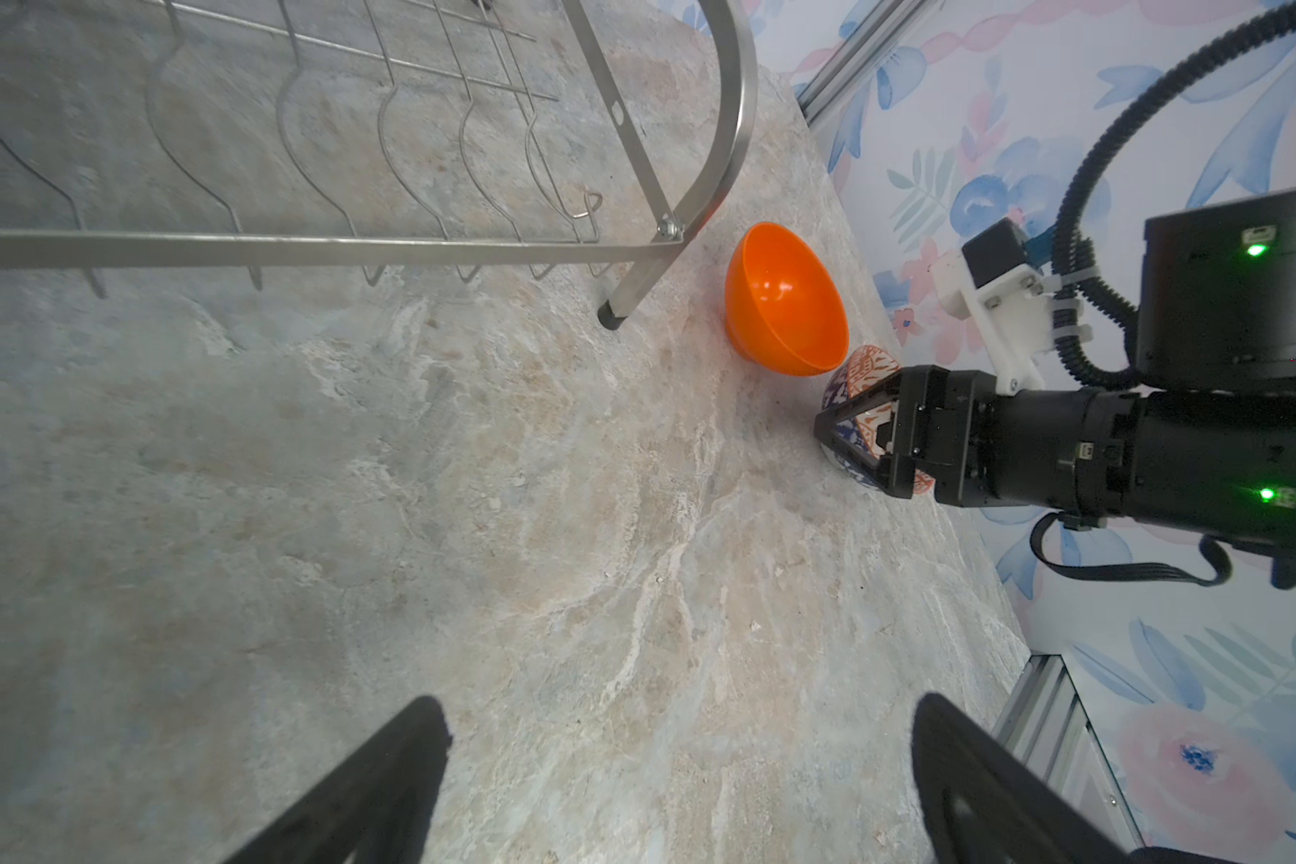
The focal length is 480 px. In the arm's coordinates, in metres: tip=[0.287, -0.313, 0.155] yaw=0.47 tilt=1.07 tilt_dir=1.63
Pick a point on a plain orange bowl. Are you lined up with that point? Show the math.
Plain orange bowl: at (785, 310)
Spot straight below the gripper: (476, 709)
Error right in the image ≈ 0.182 m
Error up in the image ≈ 0.264 m
Image right, in the arm's axes = (cos(yaw), sin(yaw)) = (cos(0.47), sin(0.47)) = (0.892, 0.453)
Image up, in the arm's axes = (-sin(yaw), cos(yaw)) = (-0.453, 0.892)
Move = error right × image right + error up × image up = 0.182 × (0.892, 0.453) + 0.264 × (-0.453, 0.892) = (0.043, 0.318) m
Target = tip + move = (0.287, -0.313) + (0.043, 0.318) = (0.330, 0.005) m
Distance to move = √(0.043² + 0.318²) = 0.321 m
Lined up (within 0.02 m)? 0.321 ≥ 0.02, so no
